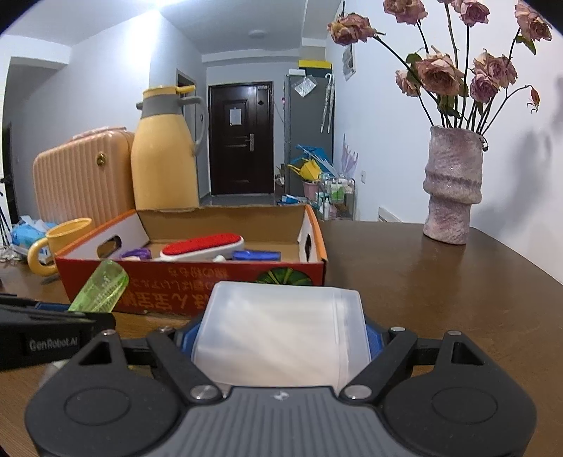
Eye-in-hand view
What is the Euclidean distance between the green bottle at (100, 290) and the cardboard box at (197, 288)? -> The distance is about 0.09 m.
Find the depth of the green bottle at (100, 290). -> The green bottle at (100, 290) sits about 0.17 m away.
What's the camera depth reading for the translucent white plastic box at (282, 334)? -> About 0.11 m from the camera.
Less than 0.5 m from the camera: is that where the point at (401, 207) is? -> no
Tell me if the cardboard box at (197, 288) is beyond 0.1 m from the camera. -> yes
